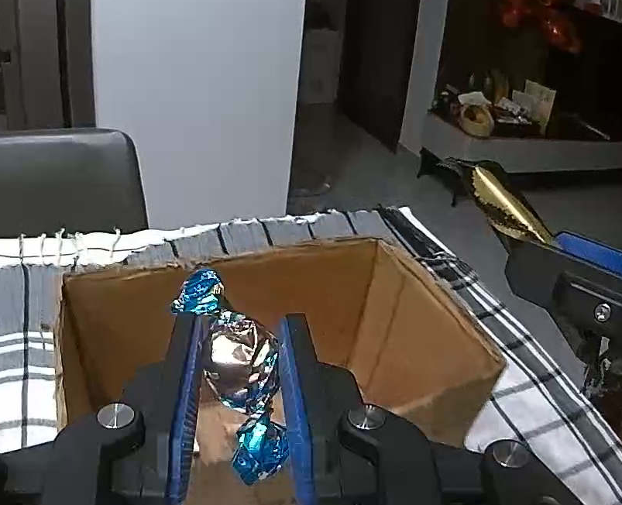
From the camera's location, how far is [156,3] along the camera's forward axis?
1.065 metres

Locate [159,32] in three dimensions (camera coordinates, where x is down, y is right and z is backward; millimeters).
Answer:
(-580, -388, -1113)

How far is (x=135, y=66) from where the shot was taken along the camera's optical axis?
1.142 meters

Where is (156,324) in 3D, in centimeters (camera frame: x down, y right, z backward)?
(5.0, -10.3, -30.7)

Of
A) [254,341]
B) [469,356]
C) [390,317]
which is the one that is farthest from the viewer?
[390,317]

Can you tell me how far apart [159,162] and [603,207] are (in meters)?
2.622

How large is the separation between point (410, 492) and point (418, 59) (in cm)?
277.2

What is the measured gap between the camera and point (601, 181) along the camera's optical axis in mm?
2921

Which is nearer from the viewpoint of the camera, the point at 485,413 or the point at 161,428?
the point at 161,428

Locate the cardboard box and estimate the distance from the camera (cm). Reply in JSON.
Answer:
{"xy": [338, 314], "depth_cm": 37.7}

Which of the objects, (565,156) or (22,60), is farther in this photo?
(565,156)

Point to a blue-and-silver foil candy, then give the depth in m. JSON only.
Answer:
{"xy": [241, 365], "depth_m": 0.124}

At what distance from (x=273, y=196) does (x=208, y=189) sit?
8.65 inches

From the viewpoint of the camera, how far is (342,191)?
92.92 inches

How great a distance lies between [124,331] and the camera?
0.983 ft

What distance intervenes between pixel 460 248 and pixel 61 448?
209.2cm

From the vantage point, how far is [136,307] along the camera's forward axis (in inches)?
11.54

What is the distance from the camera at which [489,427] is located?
0.391m

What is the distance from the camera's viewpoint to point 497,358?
25.2cm
